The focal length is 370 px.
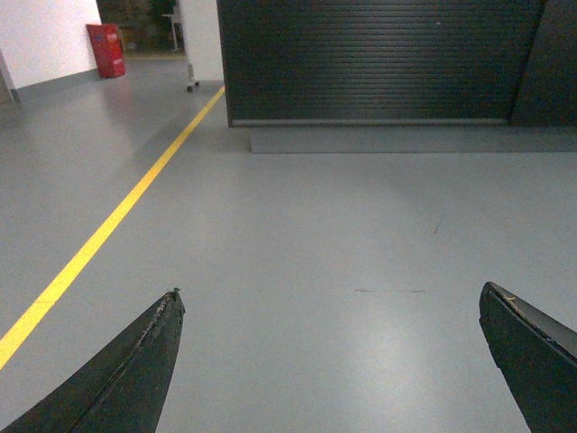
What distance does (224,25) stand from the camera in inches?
61.19

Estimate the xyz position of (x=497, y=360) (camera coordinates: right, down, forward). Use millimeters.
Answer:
(51, 34, 91)

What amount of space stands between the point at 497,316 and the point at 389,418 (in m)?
0.68

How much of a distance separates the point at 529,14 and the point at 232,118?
1.37 metres

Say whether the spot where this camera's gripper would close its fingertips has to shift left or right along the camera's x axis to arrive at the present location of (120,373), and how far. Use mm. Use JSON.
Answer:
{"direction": "left", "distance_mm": 43}

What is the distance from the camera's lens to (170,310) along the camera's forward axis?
0.09 m

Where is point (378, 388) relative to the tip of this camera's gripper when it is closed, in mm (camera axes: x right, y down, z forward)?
(155, 305, 625)

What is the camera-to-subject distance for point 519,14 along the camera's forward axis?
152.6 centimetres

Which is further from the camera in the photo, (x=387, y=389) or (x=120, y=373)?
(x=387, y=389)

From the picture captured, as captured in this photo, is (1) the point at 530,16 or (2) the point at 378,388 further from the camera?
(1) the point at 530,16

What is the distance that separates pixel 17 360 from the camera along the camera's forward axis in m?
0.78

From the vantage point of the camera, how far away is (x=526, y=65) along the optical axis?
1.62 m

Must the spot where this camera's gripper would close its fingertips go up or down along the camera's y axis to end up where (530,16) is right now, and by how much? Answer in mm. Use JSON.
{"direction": "up", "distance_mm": 909}

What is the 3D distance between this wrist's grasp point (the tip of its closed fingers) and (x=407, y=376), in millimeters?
738

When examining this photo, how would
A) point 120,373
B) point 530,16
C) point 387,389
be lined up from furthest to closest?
point 530,16
point 387,389
point 120,373

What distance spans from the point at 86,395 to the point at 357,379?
0.75 metres

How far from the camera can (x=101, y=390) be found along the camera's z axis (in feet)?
0.22

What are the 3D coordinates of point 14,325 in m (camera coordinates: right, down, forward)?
(-0.665, 0.237, 0.854)

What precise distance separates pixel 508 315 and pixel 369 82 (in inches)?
68.22

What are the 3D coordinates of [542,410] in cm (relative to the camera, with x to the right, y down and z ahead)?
(5.3, 4.0, 7.8)

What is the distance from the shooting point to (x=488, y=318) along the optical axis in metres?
0.10

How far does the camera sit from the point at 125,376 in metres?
0.07

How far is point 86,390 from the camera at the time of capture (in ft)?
0.22

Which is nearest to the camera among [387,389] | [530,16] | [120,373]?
[120,373]

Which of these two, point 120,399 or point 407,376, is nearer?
point 120,399

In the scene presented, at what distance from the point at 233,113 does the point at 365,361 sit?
53.11 inches
